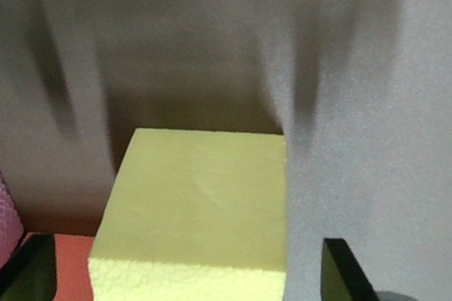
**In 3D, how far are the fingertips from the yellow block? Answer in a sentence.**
The fingertips are 0.041 metres from the yellow block.

